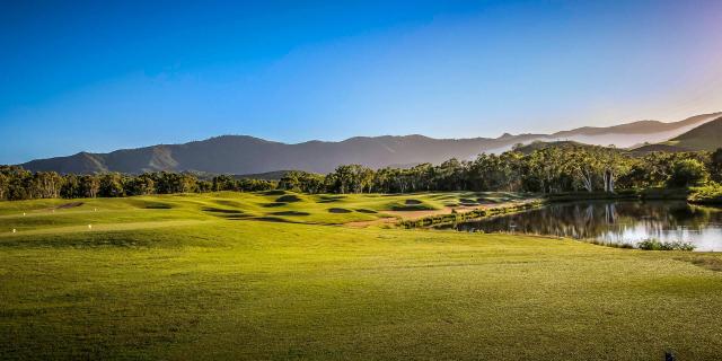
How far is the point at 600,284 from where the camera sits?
16281mm

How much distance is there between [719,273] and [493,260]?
9066 mm

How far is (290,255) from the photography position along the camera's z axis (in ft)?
85.3

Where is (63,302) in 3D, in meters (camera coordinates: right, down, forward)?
(-9.90, 4.08, 15.25)

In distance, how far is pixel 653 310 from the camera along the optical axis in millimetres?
13070

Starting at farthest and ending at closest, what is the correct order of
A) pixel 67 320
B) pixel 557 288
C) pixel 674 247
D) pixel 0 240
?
pixel 674 247
pixel 0 240
pixel 557 288
pixel 67 320

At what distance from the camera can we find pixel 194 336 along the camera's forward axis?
1209 cm

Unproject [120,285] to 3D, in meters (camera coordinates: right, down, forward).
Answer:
(-9.15, 4.01, 17.39)

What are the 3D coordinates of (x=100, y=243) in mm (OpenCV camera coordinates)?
(-15399, 3708, 27109)

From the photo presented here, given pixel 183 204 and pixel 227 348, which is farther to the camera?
pixel 183 204

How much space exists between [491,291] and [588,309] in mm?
3090

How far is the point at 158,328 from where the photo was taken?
12.7m

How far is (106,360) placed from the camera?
1087 cm

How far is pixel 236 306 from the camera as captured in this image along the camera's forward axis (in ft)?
47.8

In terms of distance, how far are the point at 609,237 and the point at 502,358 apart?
47.3m

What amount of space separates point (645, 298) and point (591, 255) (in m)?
11.0

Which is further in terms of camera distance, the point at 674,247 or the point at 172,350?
the point at 674,247

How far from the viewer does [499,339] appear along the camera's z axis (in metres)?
11.3

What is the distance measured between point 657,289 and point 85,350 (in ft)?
56.7

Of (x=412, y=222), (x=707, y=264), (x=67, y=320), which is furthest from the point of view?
(x=412, y=222)

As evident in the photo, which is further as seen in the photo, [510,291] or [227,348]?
[510,291]

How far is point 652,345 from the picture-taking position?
10742 millimetres

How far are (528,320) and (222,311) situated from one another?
8.95 meters
